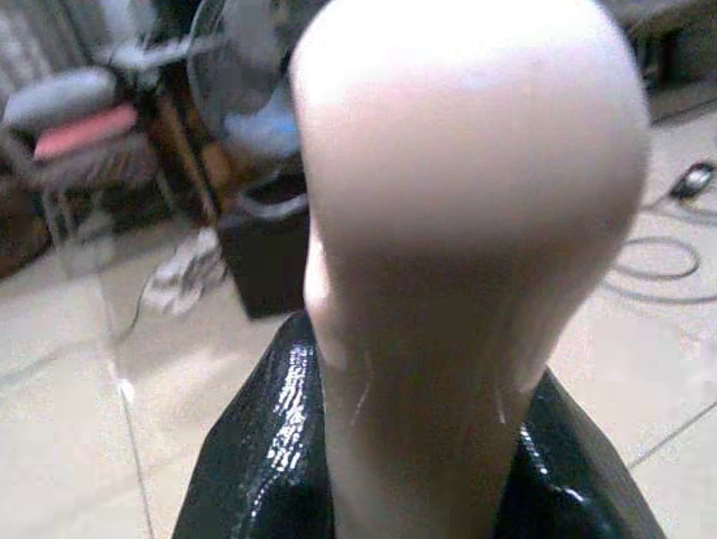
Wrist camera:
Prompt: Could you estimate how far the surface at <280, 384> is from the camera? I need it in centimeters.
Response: 6.4 cm

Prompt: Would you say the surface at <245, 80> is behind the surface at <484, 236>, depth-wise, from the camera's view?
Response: yes

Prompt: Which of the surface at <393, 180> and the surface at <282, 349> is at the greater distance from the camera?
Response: the surface at <282, 349>

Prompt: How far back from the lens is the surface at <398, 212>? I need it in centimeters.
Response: 5.0 cm

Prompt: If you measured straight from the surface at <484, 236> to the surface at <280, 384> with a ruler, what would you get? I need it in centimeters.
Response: 3.1 cm

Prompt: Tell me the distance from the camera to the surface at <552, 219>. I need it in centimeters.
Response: 5.0 cm

